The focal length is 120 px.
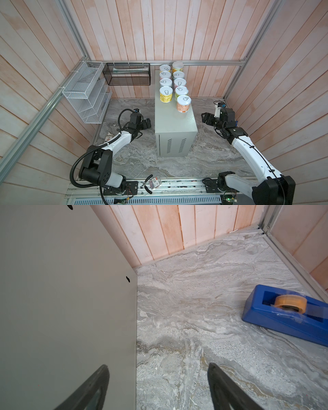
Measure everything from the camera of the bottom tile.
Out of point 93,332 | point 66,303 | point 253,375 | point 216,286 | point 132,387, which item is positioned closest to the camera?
point 66,303

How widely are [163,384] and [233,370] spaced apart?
16.3 centimetres

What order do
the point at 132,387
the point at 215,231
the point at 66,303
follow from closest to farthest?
the point at 66,303 → the point at 132,387 → the point at 215,231

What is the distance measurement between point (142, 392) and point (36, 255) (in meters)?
0.326

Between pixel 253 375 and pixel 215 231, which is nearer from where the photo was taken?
pixel 253 375

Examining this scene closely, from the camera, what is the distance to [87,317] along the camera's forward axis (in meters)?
0.203

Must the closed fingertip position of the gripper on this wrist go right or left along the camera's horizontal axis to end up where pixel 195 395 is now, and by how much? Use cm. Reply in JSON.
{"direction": "right", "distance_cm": 8.9}

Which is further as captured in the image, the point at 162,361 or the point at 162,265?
the point at 162,265

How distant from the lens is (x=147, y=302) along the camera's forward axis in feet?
1.332

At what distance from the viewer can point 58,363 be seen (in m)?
0.146

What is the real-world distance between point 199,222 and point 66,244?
0.419 meters

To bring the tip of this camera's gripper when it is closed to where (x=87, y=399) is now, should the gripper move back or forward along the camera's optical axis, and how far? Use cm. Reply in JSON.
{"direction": "back", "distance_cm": 2.8}

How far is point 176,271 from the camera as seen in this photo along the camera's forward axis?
42.3cm

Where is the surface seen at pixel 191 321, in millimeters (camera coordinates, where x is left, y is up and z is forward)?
(-100, -44, 325)

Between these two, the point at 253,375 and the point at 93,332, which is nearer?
the point at 93,332

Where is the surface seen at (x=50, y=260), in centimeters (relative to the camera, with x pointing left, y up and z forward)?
(15.1, 6.1, 16.4)

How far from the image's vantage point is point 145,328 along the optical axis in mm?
365

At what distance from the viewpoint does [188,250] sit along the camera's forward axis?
0.449 m

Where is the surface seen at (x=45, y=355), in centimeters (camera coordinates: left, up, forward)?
(13.0, -5.6, 13.6)

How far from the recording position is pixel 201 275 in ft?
1.247

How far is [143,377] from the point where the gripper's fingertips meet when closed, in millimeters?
248

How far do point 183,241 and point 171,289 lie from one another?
212mm

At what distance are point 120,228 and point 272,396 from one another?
1.913ft

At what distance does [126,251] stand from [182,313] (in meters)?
0.349

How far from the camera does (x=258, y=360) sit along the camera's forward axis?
241 mm

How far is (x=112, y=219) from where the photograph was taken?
0.394 m

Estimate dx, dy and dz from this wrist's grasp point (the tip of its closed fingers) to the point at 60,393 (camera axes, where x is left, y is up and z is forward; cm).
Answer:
(11.7, -5.1, 4.6)
